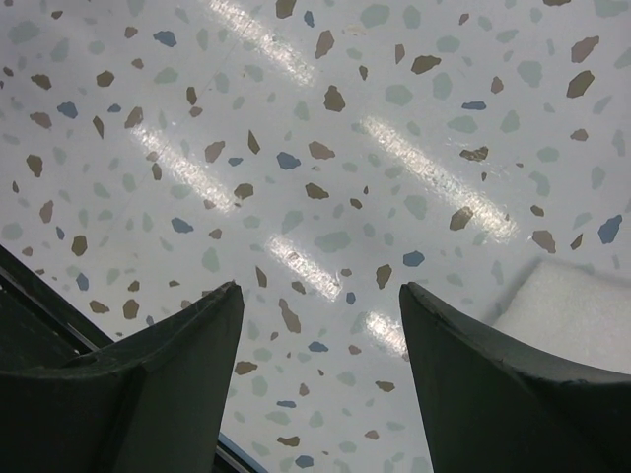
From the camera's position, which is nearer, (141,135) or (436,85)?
(436,85)

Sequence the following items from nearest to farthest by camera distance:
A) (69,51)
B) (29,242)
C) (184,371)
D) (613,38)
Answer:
1. (184,371)
2. (613,38)
3. (69,51)
4. (29,242)

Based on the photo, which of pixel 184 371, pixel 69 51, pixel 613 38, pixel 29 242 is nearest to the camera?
pixel 184 371

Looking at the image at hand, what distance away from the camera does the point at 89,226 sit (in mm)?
328

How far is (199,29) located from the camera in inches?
11.56

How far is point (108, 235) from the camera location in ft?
1.071

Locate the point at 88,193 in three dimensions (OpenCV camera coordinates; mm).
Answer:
(-198, -41, 324)

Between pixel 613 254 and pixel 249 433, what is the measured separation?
1.043ft

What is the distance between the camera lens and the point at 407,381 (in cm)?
30.7

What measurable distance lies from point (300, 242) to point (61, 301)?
22.5 cm

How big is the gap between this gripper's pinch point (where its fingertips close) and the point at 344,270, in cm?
15.4

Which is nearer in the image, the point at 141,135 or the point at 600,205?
the point at 600,205

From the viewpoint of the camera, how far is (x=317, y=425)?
1.059 feet

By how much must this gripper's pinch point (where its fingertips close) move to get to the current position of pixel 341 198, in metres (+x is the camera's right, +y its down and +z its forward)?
(0.015, -0.051, 0.146)

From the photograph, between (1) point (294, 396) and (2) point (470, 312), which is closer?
(2) point (470, 312)

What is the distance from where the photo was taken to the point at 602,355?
0.253 metres

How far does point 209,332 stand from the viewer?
107 millimetres

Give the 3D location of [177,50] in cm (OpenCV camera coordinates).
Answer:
(-11.3, -14.9, 29.8)

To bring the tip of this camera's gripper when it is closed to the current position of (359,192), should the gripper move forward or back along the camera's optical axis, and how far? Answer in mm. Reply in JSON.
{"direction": "forward", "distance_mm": 144}

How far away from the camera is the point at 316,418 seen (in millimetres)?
322

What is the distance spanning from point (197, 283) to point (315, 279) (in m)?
0.099

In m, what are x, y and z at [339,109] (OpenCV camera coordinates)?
(0.012, -0.098, 0.287)

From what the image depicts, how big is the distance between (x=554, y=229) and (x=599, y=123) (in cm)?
7.7

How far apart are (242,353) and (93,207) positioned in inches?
6.93

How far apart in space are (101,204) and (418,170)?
0.856ft

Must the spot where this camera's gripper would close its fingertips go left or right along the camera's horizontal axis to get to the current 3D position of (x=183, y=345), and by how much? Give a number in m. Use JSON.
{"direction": "left", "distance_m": 0.031}

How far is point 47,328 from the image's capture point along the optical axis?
0.344 meters
